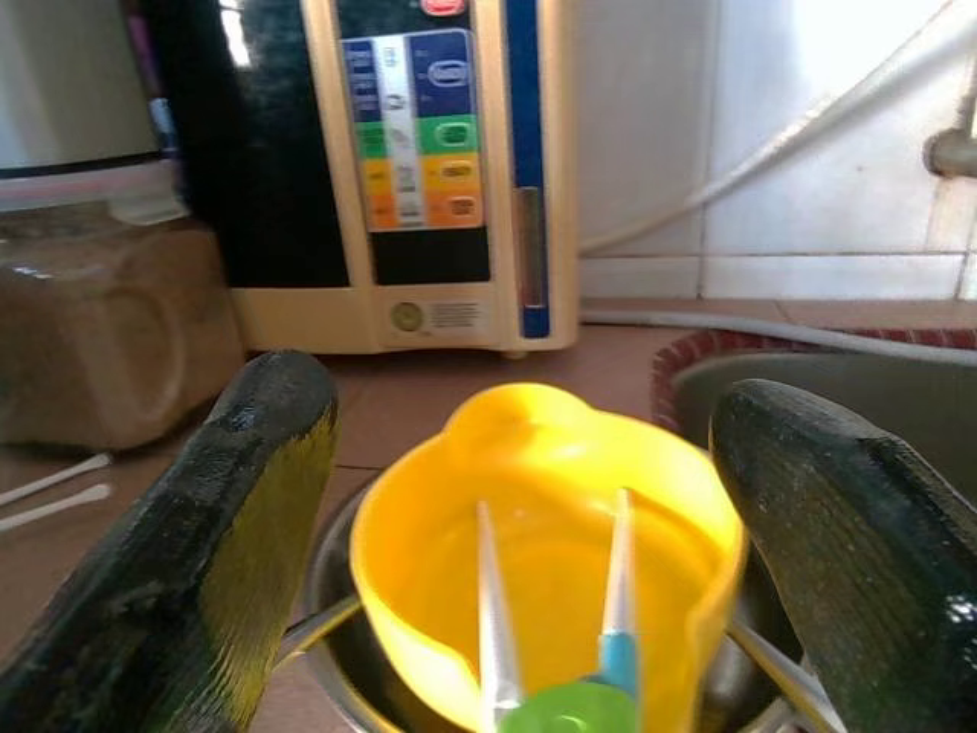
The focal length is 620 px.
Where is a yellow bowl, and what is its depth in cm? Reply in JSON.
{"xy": [527, 449], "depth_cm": 23.4}
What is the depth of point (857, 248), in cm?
47.5
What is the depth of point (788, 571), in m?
0.081
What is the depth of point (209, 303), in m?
0.355
